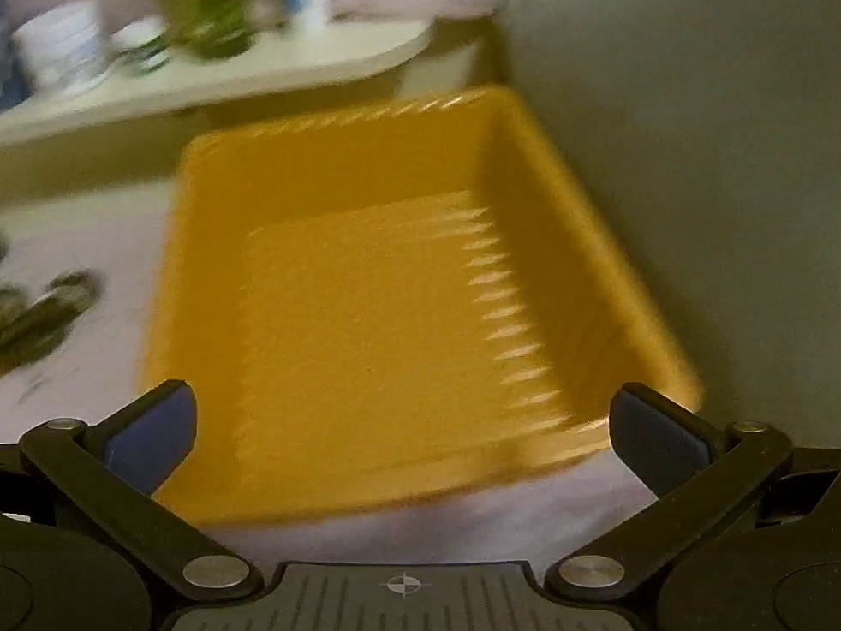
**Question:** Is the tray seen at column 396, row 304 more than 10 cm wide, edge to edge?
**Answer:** Yep.

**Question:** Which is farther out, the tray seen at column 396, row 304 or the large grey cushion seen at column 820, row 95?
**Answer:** Looks like the tray.

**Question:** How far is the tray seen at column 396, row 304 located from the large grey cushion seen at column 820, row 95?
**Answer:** I get 24 cm.

